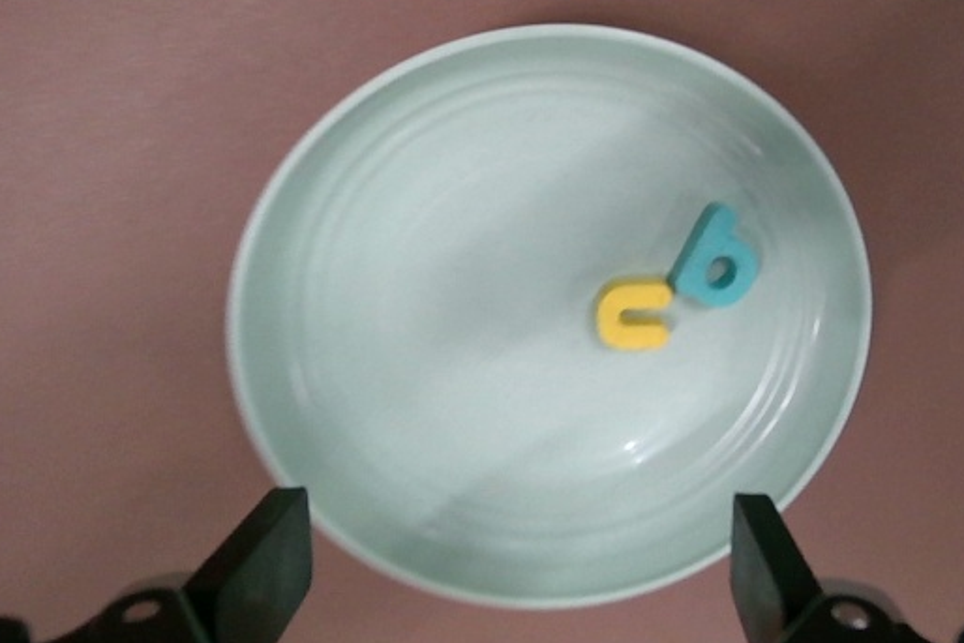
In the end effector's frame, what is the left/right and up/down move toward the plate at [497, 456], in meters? 0.016 meters left, then 0.028 meters down
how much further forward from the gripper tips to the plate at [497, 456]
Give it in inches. 3.8 inches
